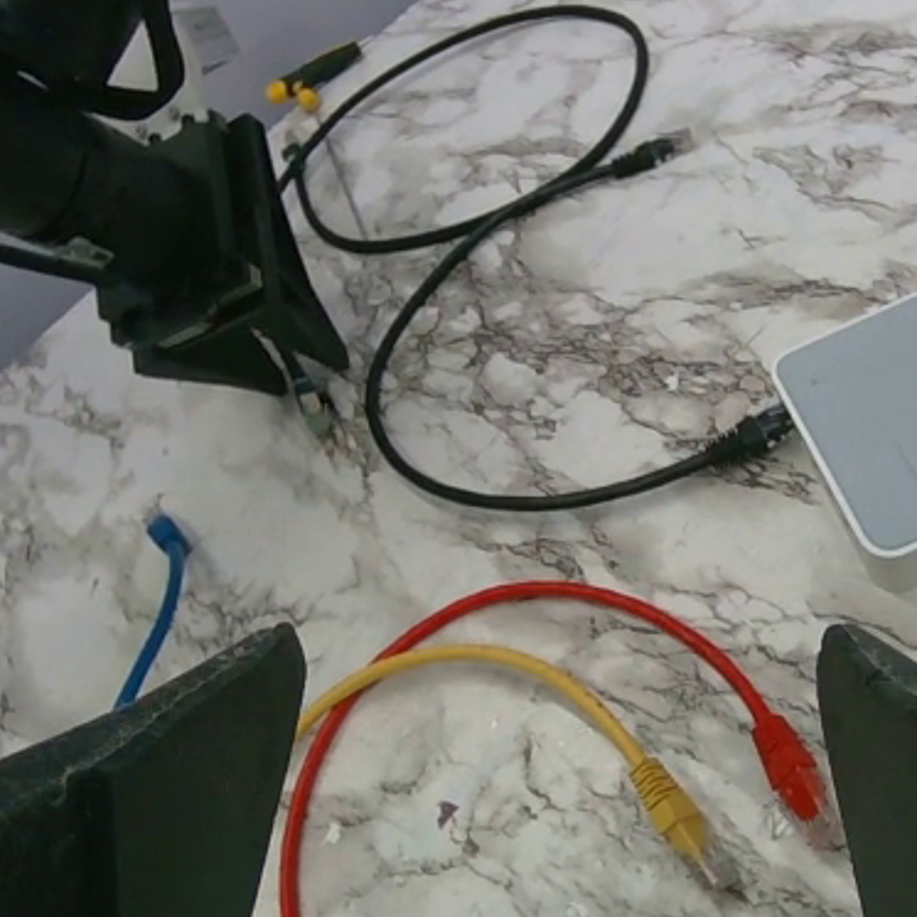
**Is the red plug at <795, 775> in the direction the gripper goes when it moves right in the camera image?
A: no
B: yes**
B

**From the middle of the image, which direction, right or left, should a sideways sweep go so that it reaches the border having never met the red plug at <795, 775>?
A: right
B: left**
B

